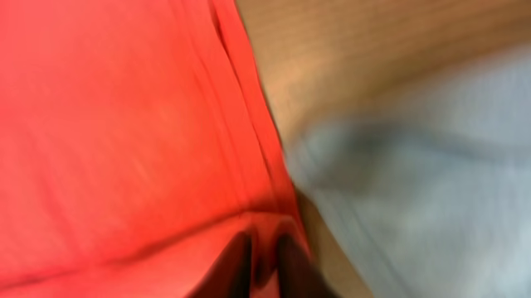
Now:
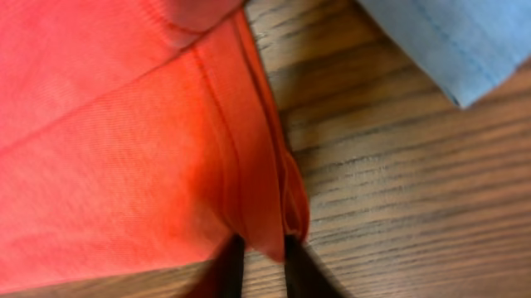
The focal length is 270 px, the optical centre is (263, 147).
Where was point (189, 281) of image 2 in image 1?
out of view
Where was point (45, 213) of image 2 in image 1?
out of view
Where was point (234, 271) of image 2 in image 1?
on the gripper
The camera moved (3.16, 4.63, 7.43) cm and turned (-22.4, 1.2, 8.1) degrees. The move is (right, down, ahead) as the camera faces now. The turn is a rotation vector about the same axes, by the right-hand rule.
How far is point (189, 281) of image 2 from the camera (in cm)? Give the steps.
Same point in image 1: out of view, so can't triangulate
Depth by eye ≈ 13.5 cm
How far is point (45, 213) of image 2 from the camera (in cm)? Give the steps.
Same point in image 1: out of view, so can't triangulate
Depth by eye ≈ 11.4 cm
